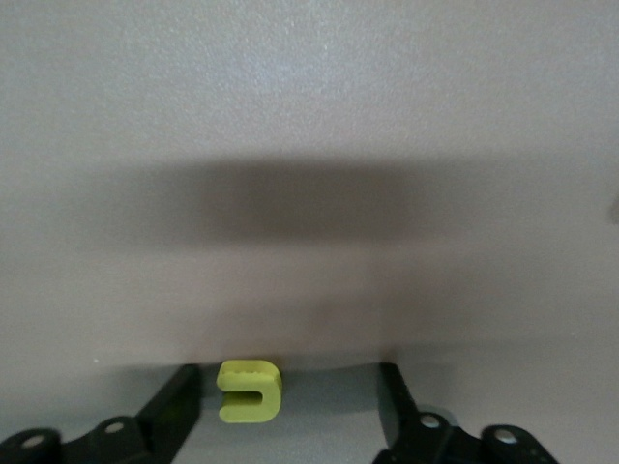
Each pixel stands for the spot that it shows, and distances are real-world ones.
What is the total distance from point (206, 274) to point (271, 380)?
4.6 centimetres

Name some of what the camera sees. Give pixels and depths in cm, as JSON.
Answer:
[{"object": "yellow arch letter", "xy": [250, 391], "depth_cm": 14.9}]

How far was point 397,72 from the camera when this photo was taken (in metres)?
0.119

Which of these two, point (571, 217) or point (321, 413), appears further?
point (321, 413)

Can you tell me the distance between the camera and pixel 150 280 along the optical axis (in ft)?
0.446

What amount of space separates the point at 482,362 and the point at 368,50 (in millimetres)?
124

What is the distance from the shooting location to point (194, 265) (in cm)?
13.5

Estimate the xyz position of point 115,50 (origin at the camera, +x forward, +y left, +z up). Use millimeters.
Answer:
(115, 61, 58)

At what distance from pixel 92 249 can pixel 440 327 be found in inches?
5.18

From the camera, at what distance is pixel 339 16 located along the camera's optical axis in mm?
114

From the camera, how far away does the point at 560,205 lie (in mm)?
132

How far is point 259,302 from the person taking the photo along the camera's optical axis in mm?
139

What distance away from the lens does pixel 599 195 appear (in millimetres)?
131

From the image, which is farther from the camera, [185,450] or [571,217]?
[185,450]

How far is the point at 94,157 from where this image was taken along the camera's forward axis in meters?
0.124

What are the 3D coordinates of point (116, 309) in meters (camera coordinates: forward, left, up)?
(0.139, 0.073, -0.027)

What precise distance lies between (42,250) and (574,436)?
0.225 m

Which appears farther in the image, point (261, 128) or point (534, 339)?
point (534, 339)
